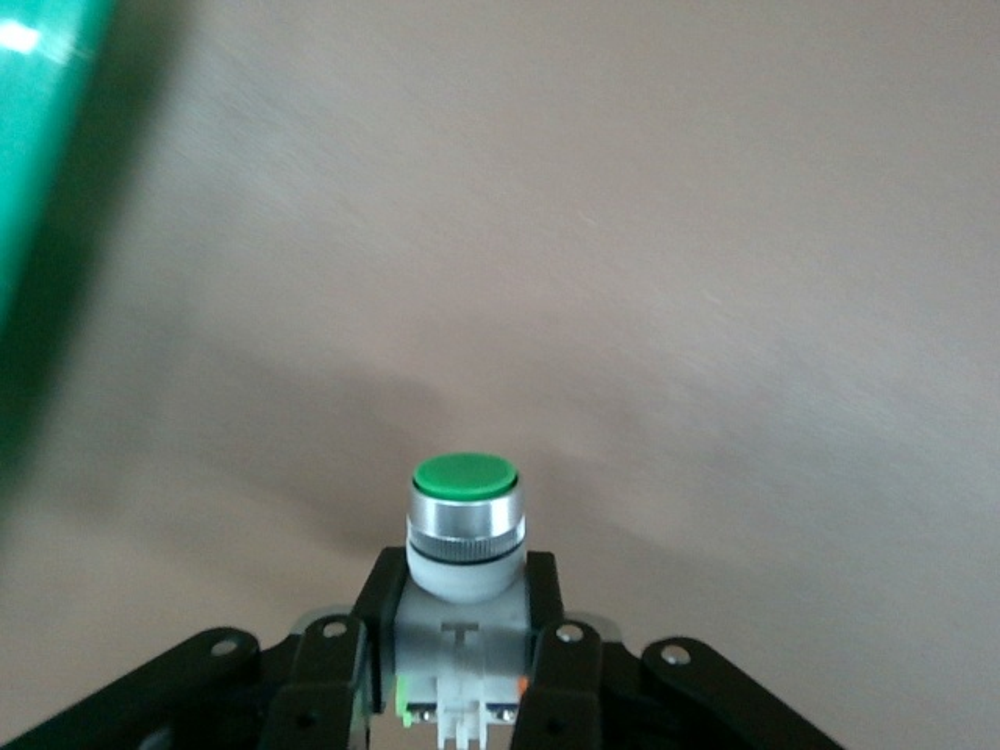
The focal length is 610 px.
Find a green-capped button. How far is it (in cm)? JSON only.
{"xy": [466, 477], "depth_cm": 14.0}
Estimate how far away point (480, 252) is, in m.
0.191
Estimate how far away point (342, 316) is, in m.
0.194
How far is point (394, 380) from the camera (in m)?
0.199
